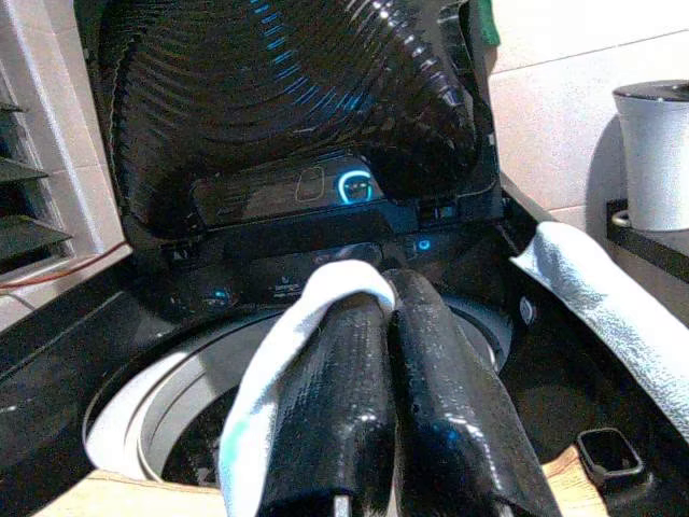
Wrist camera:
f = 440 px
Weighing the spot at pixel x=618, y=233 against the spot at pixel x=355, y=275 for camera distance, the nearer is the spot at pixel x=355, y=275.
The depth of the spot at pixel x=205, y=45 is fifty-two centimetres.
Between the spot at pixel x=27, y=333 and the spot at pixel x=81, y=250, the object deeper in the scene is the spot at pixel x=81, y=250.
Between the spot at pixel x=420, y=143 and the spot at pixel x=78, y=194, the one that lies farther from the camera is the spot at pixel x=78, y=194.
